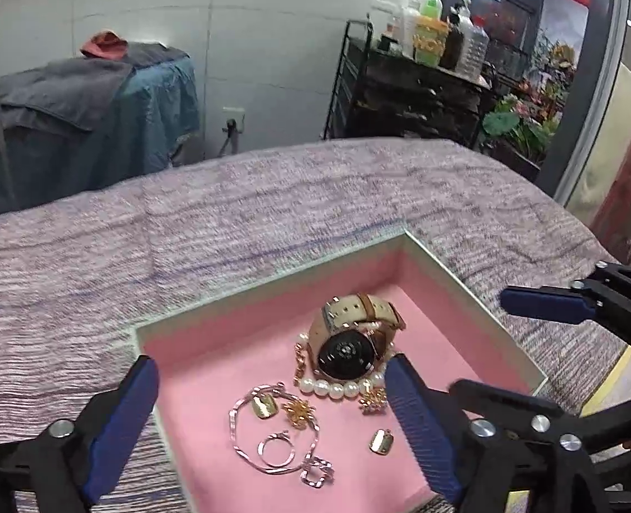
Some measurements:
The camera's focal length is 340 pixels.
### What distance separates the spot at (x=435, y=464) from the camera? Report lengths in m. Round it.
0.07

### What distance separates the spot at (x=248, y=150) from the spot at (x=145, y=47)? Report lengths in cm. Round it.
62

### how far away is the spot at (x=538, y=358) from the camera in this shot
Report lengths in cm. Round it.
22

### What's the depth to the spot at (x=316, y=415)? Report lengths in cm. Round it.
19

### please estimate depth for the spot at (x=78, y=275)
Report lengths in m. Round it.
0.23

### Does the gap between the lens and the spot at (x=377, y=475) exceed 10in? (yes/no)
no

